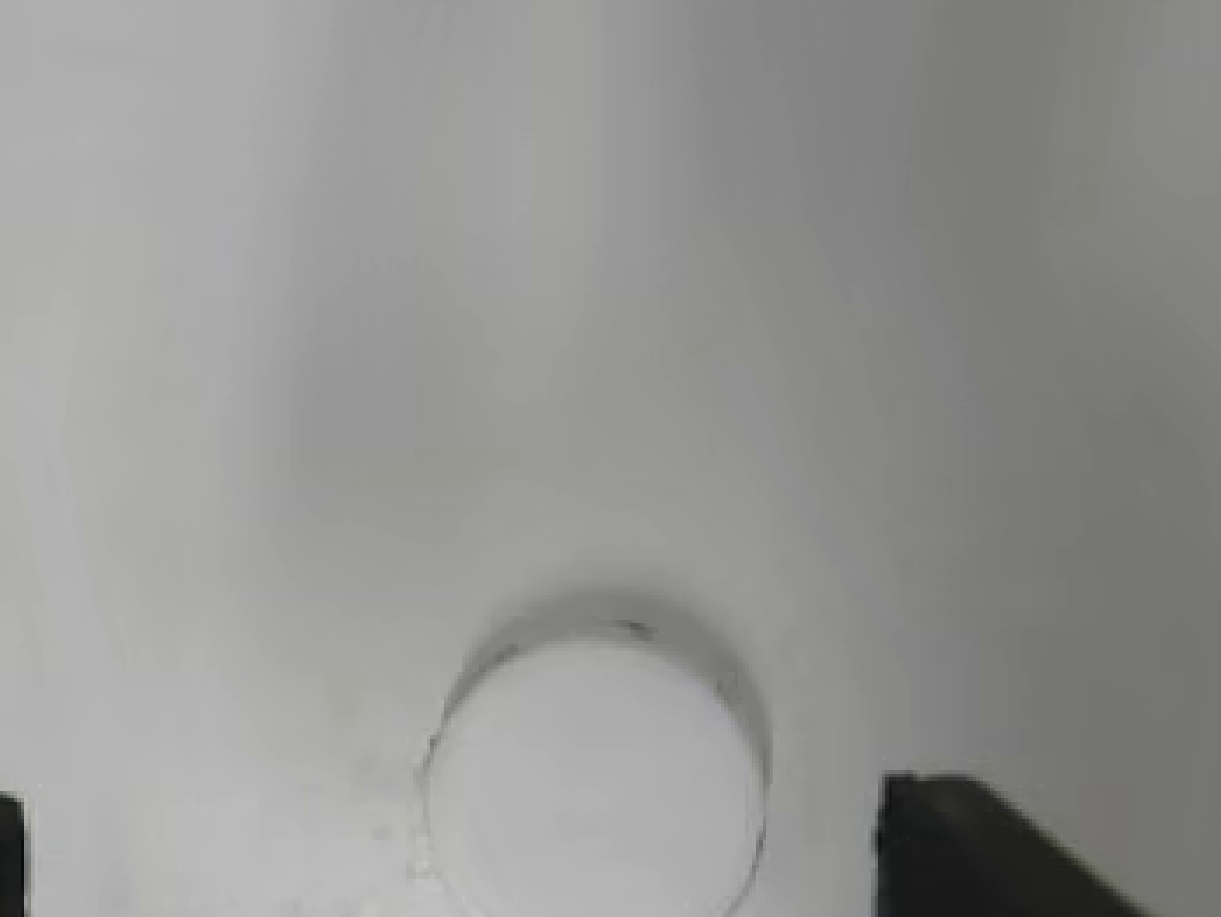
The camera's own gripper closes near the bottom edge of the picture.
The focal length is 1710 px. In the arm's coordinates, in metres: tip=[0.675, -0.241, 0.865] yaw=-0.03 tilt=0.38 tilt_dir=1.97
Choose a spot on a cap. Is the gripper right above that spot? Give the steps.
Cap: at (596, 806)
Going straight down, the gripper lands at: (552, 714)
Gap right in the image ~ 0.005 m
Gap up in the image ~ -0.011 m
Image right, in the arm's axes = (cos(yaw), sin(yaw)) = (cos(-0.03), sin(-0.03)) = (1.000, -0.030)
Image up, in the arm's axes = (-sin(yaw), cos(yaw)) = (0.030, 1.000)
Move = gap right * image right + gap up * image up = 0.005 * (1.000, -0.030) + (-0.011) * (0.030, 1.000) = (0.005, -0.011) m
Goal = tip + move = (0.675, -0.241) + (0.005, -0.011) = (0.680, -0.252) m
Length of the move = sqrt(0.005**2 + (-0.011)**2) = 0.012 m
Lined up (within 0.02 m)? 0.012 < 0.02, so yes
